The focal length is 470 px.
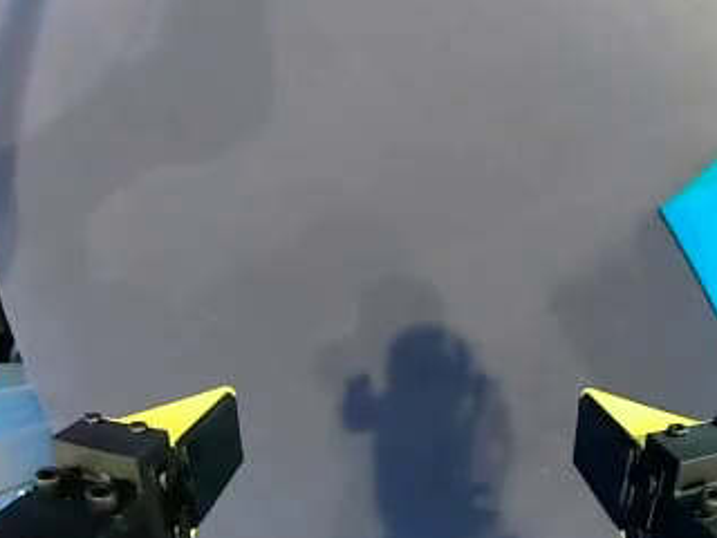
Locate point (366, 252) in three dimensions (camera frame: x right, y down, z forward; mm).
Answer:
(7, -14, 400)

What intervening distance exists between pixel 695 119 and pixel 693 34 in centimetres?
11.6

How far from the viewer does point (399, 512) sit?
37.9 centimetres

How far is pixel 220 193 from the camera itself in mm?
416

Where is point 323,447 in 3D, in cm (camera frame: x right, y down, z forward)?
(-3.3, 15.5, 39.0)

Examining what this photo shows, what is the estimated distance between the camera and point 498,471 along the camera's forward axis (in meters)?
0.37

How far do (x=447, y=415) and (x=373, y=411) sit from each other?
0.06 meters

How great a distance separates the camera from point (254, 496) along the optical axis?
0.39 metres

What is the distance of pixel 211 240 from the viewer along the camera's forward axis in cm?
41.3

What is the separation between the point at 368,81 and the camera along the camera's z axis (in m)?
0.41

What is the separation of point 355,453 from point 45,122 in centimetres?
48.9

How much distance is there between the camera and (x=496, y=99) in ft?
1.31

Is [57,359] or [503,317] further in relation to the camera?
[57,359]

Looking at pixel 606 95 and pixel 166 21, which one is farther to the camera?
pixel 166 21

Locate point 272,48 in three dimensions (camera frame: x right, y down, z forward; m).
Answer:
(-0.090, -0.215, 0.424)

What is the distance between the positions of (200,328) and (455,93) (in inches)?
12.45

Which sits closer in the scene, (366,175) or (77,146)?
(366,175)

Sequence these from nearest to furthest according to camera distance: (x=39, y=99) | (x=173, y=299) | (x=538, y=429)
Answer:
(x=538, y=429), (x=173, y=299), (x=39, y=99)

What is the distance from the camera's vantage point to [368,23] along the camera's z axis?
0.42m

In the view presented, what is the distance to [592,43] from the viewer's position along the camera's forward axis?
1.299 ft

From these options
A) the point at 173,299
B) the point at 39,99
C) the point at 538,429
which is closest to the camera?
the point at 538,429

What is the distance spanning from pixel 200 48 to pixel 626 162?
1.450 feet

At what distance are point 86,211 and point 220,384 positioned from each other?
0.23 metres
